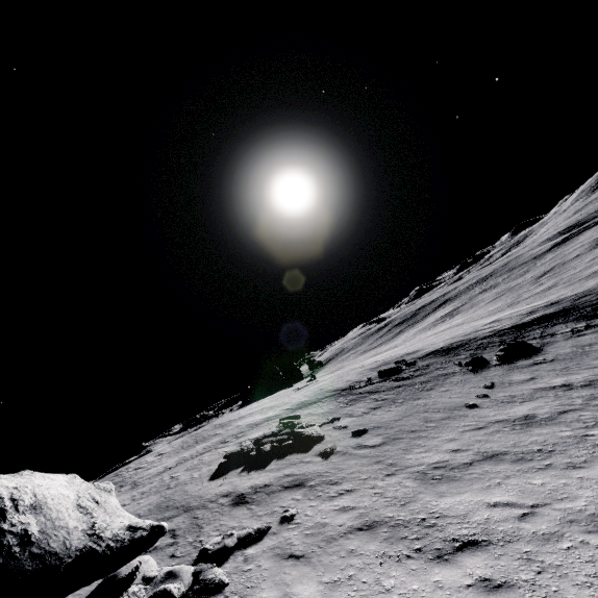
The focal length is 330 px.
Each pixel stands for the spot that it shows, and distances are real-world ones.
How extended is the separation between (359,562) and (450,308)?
79.2 m

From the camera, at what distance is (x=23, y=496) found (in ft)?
22.6

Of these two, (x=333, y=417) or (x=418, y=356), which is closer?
(x=333, y=417)

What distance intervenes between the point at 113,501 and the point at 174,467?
12.2 meters

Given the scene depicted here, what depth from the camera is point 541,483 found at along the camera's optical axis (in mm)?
7295

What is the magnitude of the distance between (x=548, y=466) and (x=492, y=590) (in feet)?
14.4

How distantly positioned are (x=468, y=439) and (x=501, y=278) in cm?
7572

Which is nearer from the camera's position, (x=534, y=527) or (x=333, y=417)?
(x=534, y=527)

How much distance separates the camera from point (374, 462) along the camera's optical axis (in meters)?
11.4

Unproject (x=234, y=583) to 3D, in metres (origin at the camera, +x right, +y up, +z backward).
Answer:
(-1.32, -5.91, -6.75)

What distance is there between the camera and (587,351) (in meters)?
17.1

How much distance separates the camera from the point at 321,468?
12145mm

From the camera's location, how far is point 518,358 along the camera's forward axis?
19.6 meters

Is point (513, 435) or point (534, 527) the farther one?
point (513, 435)

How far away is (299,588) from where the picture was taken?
240 inches

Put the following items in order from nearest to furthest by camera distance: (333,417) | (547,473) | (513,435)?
1. (547,473)
2. (513,435)
3. (333,417)

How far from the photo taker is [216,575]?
7.06 m

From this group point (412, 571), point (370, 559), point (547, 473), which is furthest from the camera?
point (547, 473)

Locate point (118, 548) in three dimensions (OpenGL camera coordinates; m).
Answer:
(-3.91, -5.42, -7.05)

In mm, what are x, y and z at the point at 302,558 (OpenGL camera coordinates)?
(79, -5544, -6974)

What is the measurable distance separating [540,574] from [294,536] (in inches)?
200

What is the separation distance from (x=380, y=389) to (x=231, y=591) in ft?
57.1

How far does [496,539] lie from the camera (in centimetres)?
594
